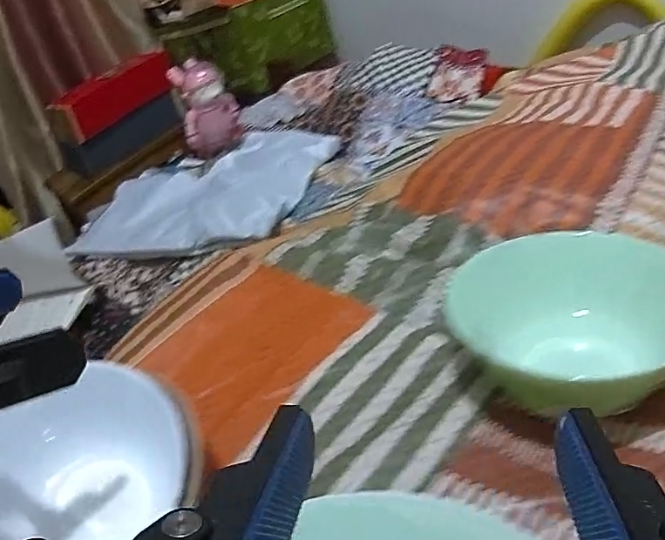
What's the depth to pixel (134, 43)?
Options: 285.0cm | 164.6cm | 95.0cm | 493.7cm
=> 164.6cm
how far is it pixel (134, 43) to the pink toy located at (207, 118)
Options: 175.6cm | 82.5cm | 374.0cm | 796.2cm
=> 82.5cm
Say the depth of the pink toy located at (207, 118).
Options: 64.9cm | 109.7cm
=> 109.7cm
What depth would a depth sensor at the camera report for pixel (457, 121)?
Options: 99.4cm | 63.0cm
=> 63.0cm
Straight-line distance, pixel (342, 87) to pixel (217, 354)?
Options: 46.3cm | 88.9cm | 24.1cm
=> 88.9cm
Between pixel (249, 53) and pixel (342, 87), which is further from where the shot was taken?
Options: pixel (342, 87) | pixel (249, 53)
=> pixel (249, 53)
